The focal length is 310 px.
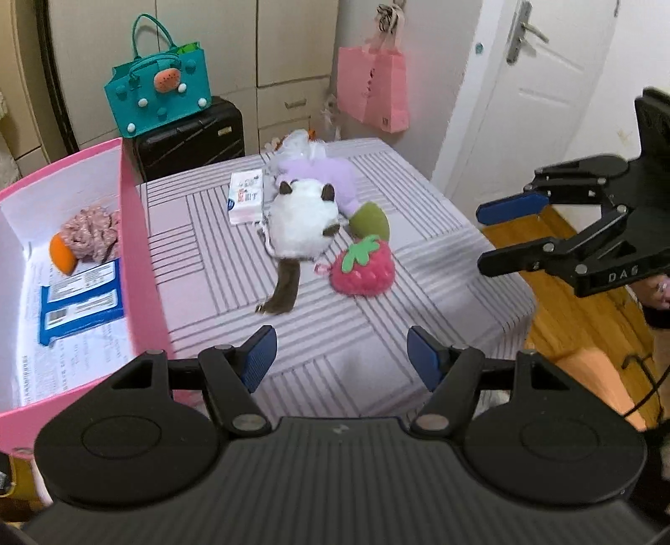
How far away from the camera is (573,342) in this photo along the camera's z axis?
3.430 ft

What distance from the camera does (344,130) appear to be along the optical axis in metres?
1.226

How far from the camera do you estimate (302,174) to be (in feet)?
1.199

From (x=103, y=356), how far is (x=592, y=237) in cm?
38.8

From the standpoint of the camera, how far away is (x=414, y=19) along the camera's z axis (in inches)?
28.74

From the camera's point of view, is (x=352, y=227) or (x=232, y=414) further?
(x=352, y=227)

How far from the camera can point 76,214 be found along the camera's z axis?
28.9 cm

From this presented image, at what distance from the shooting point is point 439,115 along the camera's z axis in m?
0.827

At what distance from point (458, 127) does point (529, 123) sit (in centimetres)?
41.1

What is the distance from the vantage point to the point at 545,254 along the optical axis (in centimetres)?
15.5

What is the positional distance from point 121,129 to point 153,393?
36.36 inches

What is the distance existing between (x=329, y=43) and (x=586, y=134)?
130.6 cm

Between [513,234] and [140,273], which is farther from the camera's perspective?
[513,234]

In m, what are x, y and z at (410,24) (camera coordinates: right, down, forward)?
(0.222, -0.724, 0.752)

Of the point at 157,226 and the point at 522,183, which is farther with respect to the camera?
the point at 522,183

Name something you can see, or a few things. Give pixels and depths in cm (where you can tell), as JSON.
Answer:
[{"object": "purple plush", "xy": [322, 176]}, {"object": "pink box", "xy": [138, 235]}, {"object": "small white packet", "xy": [246, 197], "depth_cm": 35.6}, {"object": "blue-and-white pack", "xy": [81, 302], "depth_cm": 23.5}, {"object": "tabletop", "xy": [201, 235], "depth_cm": 33.8}]

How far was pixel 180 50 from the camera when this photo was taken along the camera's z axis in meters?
0.711

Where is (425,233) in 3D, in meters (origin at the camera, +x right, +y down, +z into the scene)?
(0.109, -0.032, 0.383)
